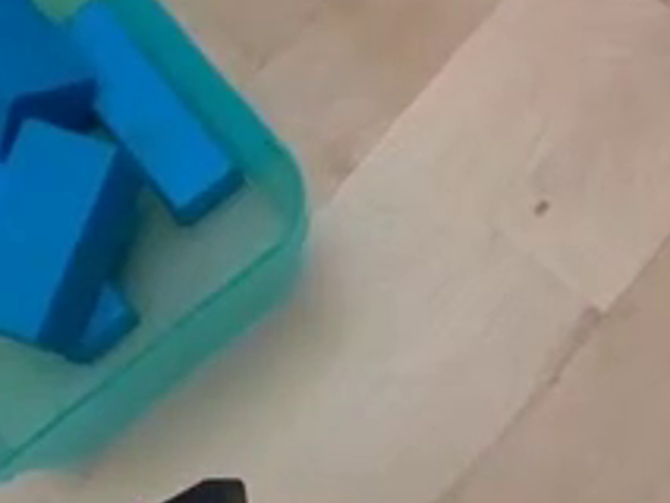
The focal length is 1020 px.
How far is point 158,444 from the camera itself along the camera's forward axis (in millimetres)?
322

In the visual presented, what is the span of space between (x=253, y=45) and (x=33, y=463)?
15.6 centimetres

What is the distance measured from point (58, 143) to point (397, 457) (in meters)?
0.14

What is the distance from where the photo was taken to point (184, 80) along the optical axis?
0.31m

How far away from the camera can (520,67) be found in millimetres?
348

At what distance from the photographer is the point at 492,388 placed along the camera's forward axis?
12.55 inches

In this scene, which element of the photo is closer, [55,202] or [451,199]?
[55,202]

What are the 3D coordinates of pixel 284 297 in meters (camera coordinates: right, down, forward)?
(-0.015, 0.015, 0.329)

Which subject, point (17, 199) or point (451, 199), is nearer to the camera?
point (17, 199)

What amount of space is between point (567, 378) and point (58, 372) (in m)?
0.16

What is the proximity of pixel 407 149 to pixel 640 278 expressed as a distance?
0.09 meters

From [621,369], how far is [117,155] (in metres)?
0.17

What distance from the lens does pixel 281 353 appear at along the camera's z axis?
12.89 inches

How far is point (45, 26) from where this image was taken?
336 mm

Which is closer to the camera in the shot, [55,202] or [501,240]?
[55,202]

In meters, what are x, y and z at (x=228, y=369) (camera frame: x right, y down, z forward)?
(-0.033, 0.038, 0.328)

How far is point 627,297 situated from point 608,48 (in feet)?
0.28

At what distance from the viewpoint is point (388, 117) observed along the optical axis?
1.138 feet

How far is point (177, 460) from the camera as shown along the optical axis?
1.051ft

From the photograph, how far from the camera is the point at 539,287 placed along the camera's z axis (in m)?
0.33

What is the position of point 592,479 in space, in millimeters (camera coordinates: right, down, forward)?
(81, 71, 308)
